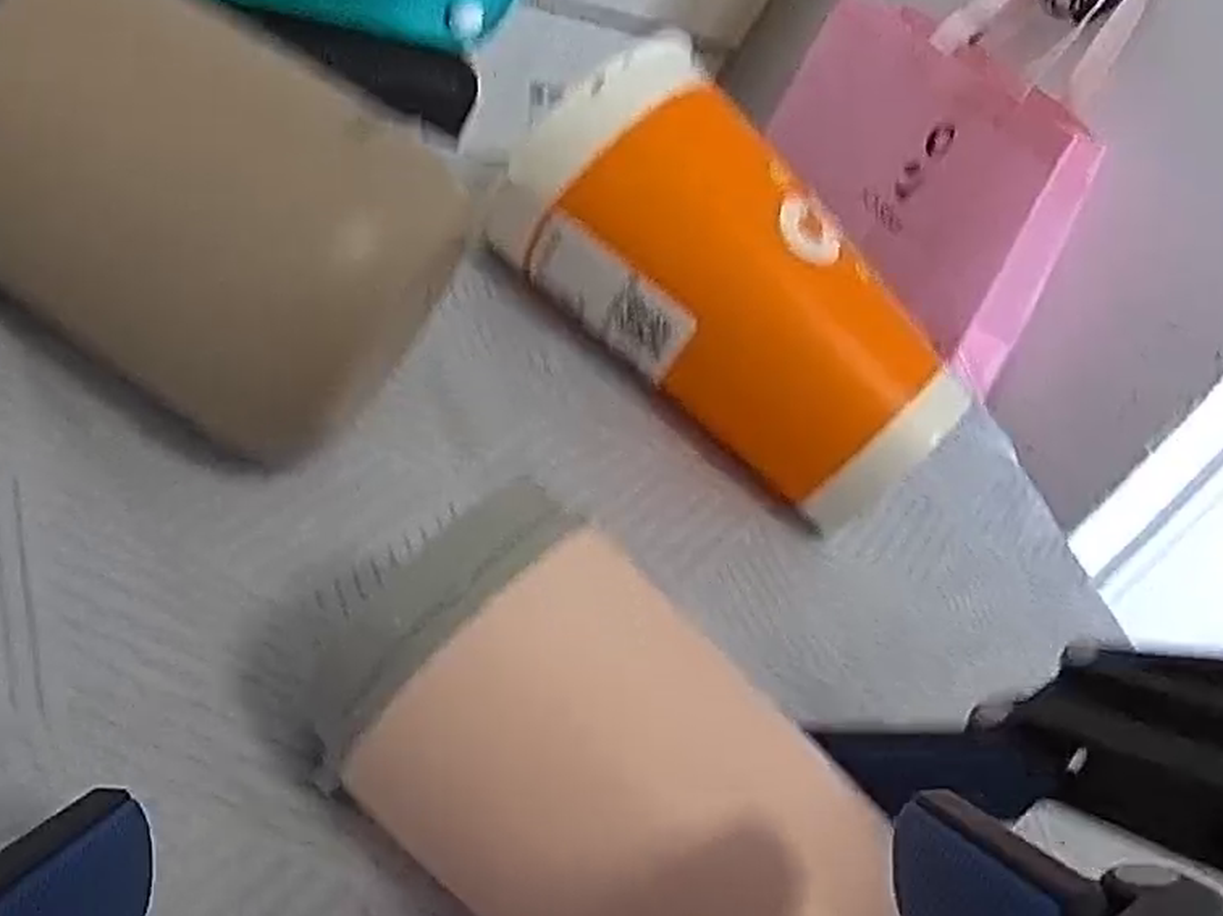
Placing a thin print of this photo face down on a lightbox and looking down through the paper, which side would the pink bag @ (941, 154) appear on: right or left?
left
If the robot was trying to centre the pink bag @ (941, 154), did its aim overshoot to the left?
yes
